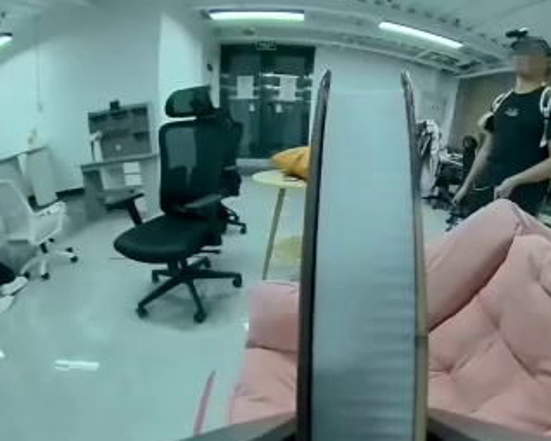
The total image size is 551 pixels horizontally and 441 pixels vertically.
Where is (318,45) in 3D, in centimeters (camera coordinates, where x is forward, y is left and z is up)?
(460.8, -61.7, 325.6)

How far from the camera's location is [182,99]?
1616mm

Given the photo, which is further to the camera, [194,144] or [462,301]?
[194,144]

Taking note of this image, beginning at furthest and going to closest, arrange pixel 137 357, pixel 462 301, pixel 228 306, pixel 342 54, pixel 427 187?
pixel 342 54
pixel 427 187
pixel 228 306
pixel 137 357
pixel 462 301

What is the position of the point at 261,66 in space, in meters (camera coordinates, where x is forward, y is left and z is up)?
(4.820, 0.358, 2.834)

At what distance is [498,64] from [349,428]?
17.975 feet

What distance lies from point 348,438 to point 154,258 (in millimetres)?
1382

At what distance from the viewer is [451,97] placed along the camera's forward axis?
439.2 cm

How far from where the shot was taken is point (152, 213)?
333.6 cm

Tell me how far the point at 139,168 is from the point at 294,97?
3017 millimetres

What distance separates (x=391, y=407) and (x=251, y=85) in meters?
5.51

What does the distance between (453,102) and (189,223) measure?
5.42 metres

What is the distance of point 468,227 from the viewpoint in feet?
1.67

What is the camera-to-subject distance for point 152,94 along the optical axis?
10.396 feet

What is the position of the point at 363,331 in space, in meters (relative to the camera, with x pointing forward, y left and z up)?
(0.076, -0.028, -0.035)

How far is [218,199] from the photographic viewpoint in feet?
4.49

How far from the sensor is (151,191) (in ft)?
10.81

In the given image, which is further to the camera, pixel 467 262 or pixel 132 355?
pixel 132 355

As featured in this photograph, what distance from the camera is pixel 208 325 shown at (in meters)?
1.40

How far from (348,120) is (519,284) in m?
0.51

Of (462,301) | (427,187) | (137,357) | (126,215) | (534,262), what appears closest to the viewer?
(534,262)

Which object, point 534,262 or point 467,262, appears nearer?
point 534,262

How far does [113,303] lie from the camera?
1.64 meters
